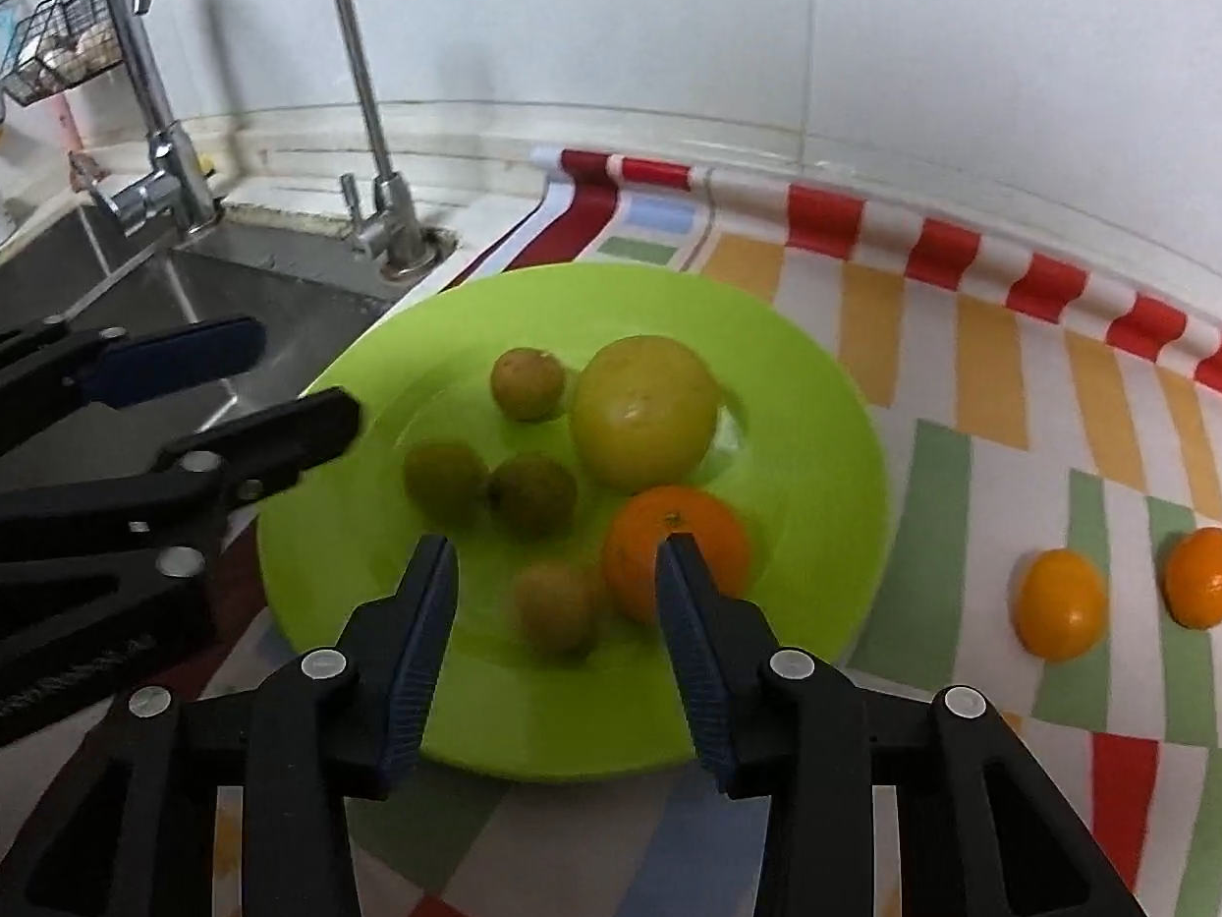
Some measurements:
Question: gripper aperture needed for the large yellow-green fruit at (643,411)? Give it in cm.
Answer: About 4.7cm

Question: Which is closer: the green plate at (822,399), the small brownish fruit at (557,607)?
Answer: The small brownish fruit

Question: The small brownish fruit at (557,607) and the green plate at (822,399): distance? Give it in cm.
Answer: About 12.5cm

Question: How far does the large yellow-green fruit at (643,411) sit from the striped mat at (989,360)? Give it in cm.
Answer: About 19.2cm

